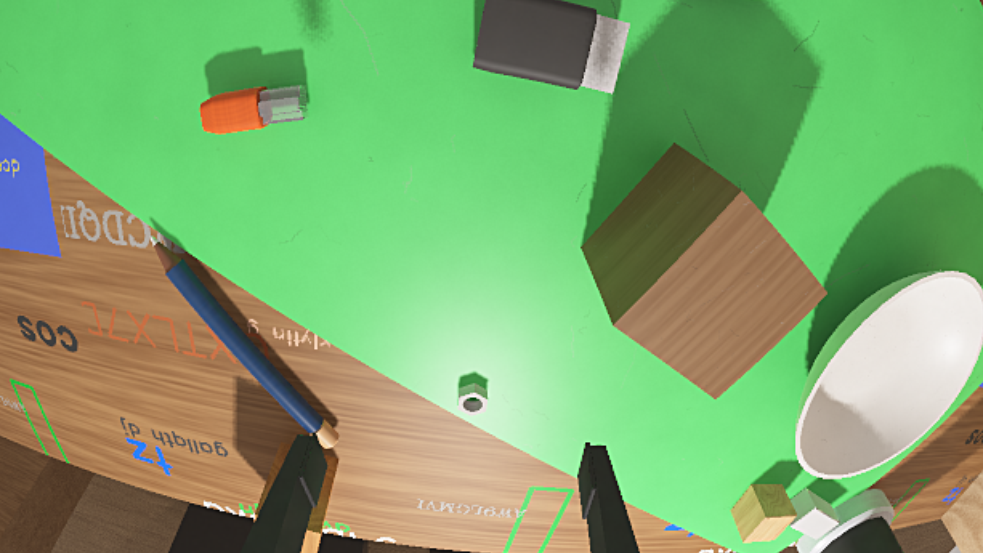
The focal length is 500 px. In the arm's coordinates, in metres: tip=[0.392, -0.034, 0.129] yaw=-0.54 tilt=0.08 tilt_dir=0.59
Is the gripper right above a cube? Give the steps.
Cube: at (698, 273)
Where the gripper would land: (458, 294)
Offset right in the picture ≈ 0.070 m
Offset up in the picture ≈ 0.039 m
Picture right, in the arm's axes = (cos(yaw), sin(yaw)) = (cos(-0.54), sin(-0.54)) = (0.858, -0.514)
Picture up, in the arm's axes = (-sin(yaw), cos(yaw)) = (0.514, 0.858)
Move = offset right * picture right + offset up * picture up = 0.070 * (0.858, -0.514) + 0.039 * (0.514, 0.858) = (0.080, -0.003) m
New position = tip + move = (0.392, -0.034) + (0.080, -0.003) = (0.472, -0.037) m
Length of the move = sqrt(0.080^2 + (-0.003)^2) = 0.080 m
Lined up (within 0.02 m)? 0.080 >= 0.02, so no
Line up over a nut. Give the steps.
Nut: at (472, 393)
Where the gripper would land: (458, 294)
Offset right in the picture ≈ 0.006 m
Offset up in the picture ≈ -0.047 m
Picture right, in the arm's axes = (cos(yaw), sin(yaw)) = (cos(-0.54), sin(-0.54)) = (0.858, -0.514)
Picture up, in the arm's axes = (-sin(yaw), cos(yaw)) = (0.514, 0.858)
Move = offset right * picture right + offset up * picture up = 0.006 * (0.858, -0.514) + (-0.047) * (0.514, 0.858) = (-0.019, -0.043) m
New position = tip + move = (0.392, -0.034) + (-0.019, -0.043) = (0.373, -0.077) m
Length of the move = sqrt((-0.019)^2 + (-0.043)^2) = 0.047 m
Lined up already (within 0.02 m)? 0.047 >= 0.02, so no
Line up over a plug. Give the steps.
Plug: at (549, 40)
Where the gripper would land: (458, 294)
Offset right in the picture ≈ 0.027 m
Offset up in the picture ≈ 0.098 m
Picture right, in the arm's axes = (cos(yaw), sin(yaw)) = (cos(-0.54), sin(-0.54)) = (0.858, -0.514)
Picture up, in the arm's axes = (-sin(yaw), cos(yaw)) = (0.514, 0.858)
Move = offset right * picture right + offset up * picture up = 0.027 * (0.858, -0.514) + 0.098 * (0.514, 0.858) = (0.074, 0.070) m
New position = tip + move = (0.392, -0.034) + (0.074, 0.070) = (0.466, 0.036) m
Length of the move = sqrt(0.074^2 + 0.070^2) = 0.102 m
Lined up already (within 0.02 m)? 0.102 >= 0.02, so no
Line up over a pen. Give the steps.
Pen: at (242, 345)
Where the gripper would land: (458, 294)
Offset right in the picture ≈ -0.095 m
Offset up in the picture ≈ -0.022 m
Picture right, in the arm's axes = (cos(yaw), sin(yaw)) = (cos(-0.54), sin(-0.54)) = (0.858, -0.514)
Picture up, in the arm's axes = (-sin(yaw), cos(yaw)) = (0.514, 0.858)
Move = offset right * picture right + offset up * picture up = -0.095 * (0.858, -0.514) + (-0.022) * (0.514, 0.858) = (-0.093, 0.030) m
New position = tip + move = (0.392, -0.034) + (-0.093, 0.030) = (0.299, -0.004) m
Length of the move = sqrt((-0.093)^2 + 0.030^2) = 0.098 m
Lined up already (within 0.02 m)? 0.098 >= 0.02, so no
